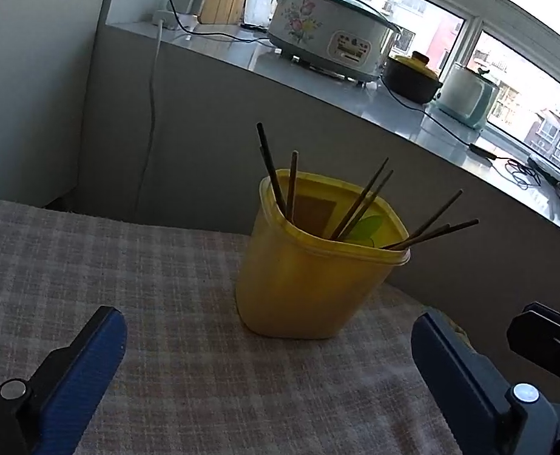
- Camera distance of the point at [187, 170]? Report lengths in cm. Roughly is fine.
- 57 centimetres
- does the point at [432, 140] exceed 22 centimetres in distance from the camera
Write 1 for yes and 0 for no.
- 1
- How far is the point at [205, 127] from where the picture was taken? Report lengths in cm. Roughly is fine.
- 53 centimetres
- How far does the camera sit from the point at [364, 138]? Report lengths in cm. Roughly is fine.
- 49 centimetres
